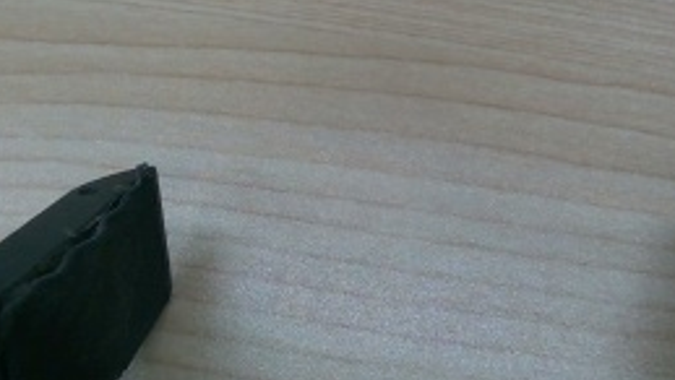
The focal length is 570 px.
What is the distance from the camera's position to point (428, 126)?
0.110 meters

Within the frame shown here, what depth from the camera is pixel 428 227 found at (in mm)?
102

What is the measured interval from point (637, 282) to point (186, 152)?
3.40 inches

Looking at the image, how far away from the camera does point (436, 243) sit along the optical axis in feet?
0.332

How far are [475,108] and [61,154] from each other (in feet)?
0.268

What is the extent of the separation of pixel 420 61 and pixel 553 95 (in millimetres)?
28

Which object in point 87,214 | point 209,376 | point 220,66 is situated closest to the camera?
point 87,214

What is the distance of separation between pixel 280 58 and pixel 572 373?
0.268 feet

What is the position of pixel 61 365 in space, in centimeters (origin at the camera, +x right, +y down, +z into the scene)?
(-3.0, 1.9, 6.6)

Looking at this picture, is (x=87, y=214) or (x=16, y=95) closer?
(x=87, y=214)

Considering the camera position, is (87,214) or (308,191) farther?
(308,191)

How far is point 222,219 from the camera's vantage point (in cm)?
10.6

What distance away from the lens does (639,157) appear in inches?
4.10

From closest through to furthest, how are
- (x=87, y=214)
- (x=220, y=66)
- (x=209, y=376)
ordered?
1. (x=87, y=214)
2. (x=209, y=376)
3. (x=220, y=66)

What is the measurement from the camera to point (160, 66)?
0.121 meters

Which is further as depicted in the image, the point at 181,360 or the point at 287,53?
the point at 287,53

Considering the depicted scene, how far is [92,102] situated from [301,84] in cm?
4.2

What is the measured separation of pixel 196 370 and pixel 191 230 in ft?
0.080

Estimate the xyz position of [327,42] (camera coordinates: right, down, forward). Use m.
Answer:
(-0.002, -0.032, 0.120)

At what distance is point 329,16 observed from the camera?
0.123 meters

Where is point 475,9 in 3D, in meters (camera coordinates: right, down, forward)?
(0.031, -0.040, 0.121)

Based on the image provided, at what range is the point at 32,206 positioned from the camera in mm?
110

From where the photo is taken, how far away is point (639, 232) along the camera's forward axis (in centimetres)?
9.9
